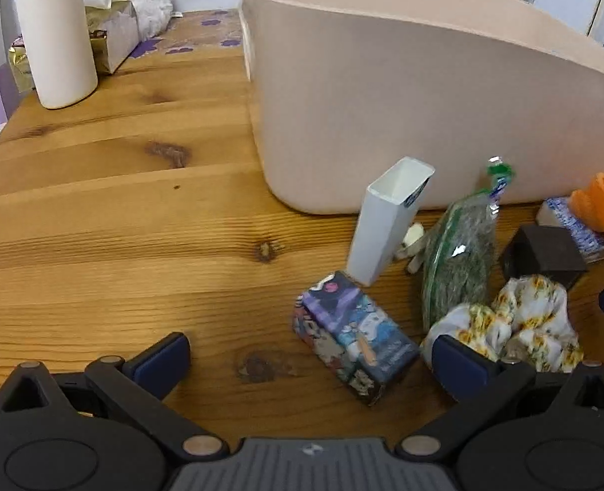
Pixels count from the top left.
the cream bottle at pixel (56, 33) depth (from camera):
23.2cm.
the tall beige plastic bin at pixel (437, 87) distance from lens:
14.0cm.
the upright white rectangular sleeve at pixel (387, 217) depth (from camera):
14.6cm.
camera distance the point at (445, 11) minus the point at (75, 320):
13.1cm.
the round wooden table at pixel (88, 222) distance from viewpoint:
19.8cm.
camera depth of the point at (149, 354):
11.4cm.
viewer distance to the point at (166, 49):
37.7cm.
